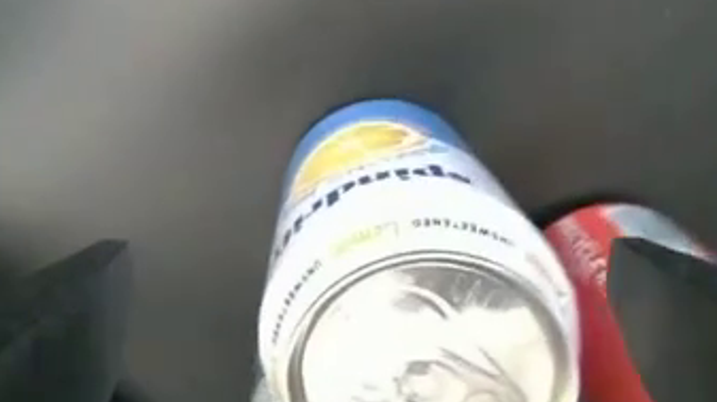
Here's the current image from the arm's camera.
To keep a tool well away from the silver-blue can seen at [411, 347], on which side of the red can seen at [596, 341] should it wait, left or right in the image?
right
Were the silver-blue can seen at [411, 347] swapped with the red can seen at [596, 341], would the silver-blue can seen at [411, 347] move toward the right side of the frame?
yes
